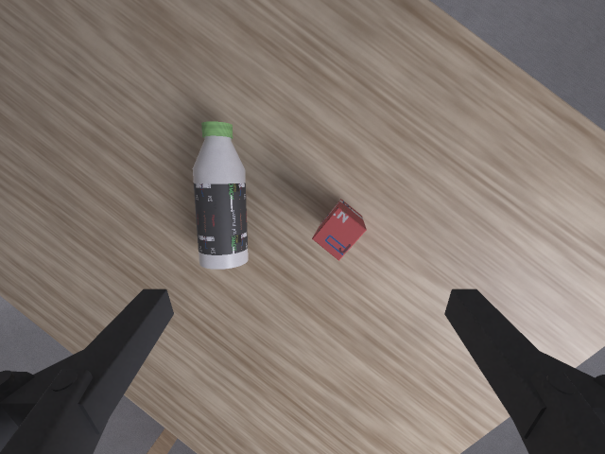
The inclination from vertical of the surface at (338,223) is 90 deg.
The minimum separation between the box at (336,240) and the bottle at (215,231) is 8 centimeters.
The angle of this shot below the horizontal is 75 deg.
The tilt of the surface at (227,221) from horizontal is 38 deg.
